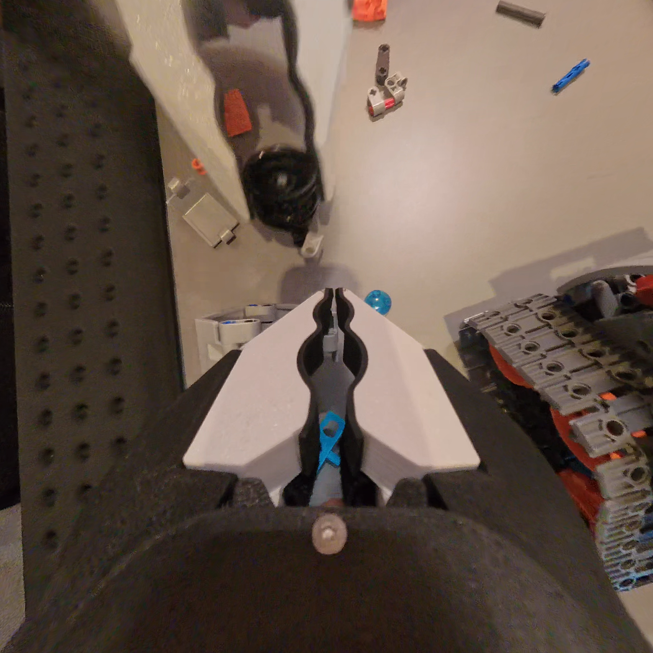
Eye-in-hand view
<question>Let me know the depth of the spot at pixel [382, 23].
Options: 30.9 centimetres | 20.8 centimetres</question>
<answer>20.8 centimetres</answer>
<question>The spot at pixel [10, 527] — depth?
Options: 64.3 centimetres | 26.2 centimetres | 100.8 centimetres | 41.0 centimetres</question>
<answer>100.8 centimetres</answer>
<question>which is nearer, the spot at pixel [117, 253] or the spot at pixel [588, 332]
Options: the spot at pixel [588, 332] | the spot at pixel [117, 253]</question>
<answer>the spot at pixel [588, 332]</answer>
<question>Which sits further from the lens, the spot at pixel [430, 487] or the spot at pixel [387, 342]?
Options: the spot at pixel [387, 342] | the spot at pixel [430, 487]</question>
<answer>the spot at pixel [387, 342]</answer>
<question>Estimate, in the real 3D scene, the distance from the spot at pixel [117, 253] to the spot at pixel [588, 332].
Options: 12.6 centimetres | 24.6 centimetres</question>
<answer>24.6 centimetres</answer>
